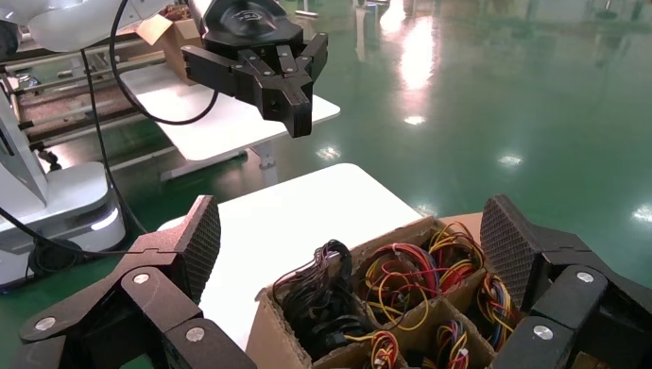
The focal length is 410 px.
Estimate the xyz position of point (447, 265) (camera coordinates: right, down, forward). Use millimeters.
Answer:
(147, 99, 501)

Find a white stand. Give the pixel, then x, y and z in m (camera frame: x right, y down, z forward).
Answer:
(278, 227), at (-0.108, 0.099, 0.937)

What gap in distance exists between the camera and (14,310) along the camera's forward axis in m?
1.544

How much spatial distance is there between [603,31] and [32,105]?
496.8 cm

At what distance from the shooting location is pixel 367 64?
3.711 m

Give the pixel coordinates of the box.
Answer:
(282, 342)

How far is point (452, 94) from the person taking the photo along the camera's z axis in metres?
3.053

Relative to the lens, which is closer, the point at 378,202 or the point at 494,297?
the point at 494,297

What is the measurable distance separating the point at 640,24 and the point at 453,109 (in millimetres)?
3085

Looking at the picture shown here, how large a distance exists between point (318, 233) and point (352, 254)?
0.407 metres

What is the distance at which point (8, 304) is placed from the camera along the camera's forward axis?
1.570 meters

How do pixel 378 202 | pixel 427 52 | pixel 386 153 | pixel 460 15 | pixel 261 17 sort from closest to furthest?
pixel 261 17, pixel 378 202, pixel 386 153, pixel 427 52, pixel 460 15

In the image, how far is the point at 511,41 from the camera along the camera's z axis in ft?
13.403

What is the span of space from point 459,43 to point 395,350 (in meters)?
4.178

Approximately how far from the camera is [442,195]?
2036 mm

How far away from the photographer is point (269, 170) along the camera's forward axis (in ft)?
5.053

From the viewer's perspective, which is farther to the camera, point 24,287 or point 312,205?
point 24,287

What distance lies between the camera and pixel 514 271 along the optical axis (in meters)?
0.124

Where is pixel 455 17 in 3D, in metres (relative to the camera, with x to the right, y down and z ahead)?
(1.561, -2.012, 4.949)
